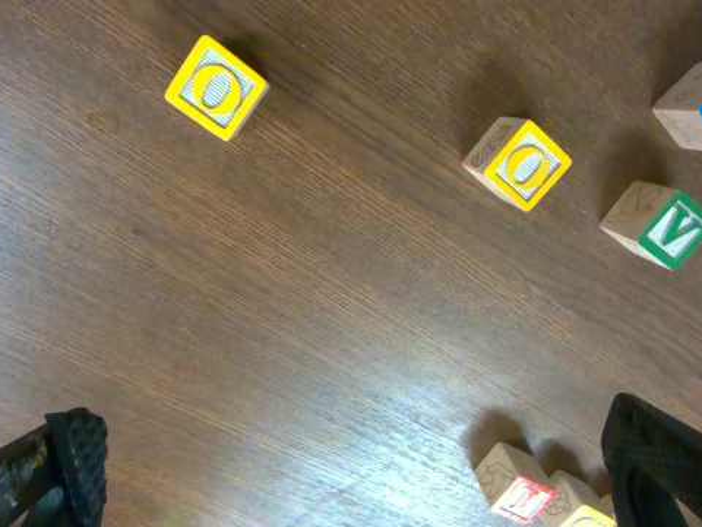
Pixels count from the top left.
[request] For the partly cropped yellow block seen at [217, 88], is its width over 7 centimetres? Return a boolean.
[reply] False
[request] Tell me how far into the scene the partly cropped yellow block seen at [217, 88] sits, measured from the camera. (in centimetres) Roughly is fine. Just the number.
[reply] 19
